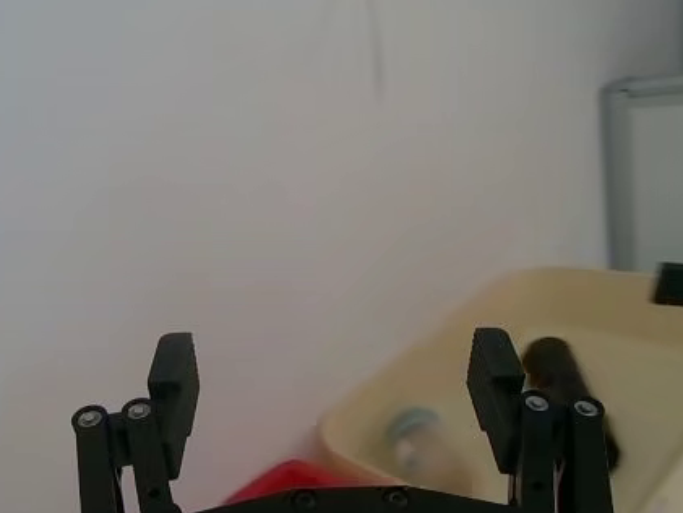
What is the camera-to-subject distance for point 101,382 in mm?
379

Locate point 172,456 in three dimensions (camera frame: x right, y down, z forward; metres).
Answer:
(-0.042, 0.050, 0.155)

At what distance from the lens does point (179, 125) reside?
0.416m

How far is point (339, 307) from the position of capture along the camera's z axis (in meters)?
0.543

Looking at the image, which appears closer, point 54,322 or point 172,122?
point 54,322

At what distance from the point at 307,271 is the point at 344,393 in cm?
11.7

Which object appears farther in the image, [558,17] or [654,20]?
[654,20]

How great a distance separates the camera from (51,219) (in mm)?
355

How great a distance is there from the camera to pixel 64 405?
0.360m

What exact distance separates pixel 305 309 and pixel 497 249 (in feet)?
0.977

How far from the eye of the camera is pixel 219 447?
0.448 m

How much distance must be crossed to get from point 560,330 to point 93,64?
1.834 ft

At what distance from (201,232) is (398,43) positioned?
9.85 inches

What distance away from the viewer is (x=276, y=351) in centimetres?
48.9

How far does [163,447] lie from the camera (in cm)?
15.2

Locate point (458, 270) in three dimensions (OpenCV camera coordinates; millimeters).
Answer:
(121, 15, 670)

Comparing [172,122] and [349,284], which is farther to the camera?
[349,284]

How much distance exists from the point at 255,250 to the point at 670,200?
23.41 inches

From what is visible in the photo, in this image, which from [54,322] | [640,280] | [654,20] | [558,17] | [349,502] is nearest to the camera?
[349,502]

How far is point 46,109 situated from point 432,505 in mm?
319

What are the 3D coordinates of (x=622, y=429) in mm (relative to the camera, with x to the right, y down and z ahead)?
(252, 156, 574)

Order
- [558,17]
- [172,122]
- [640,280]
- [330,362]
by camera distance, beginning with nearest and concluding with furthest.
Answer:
[172,122] → [330,362] → [640,280] → [558,17]

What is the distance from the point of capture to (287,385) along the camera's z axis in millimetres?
499
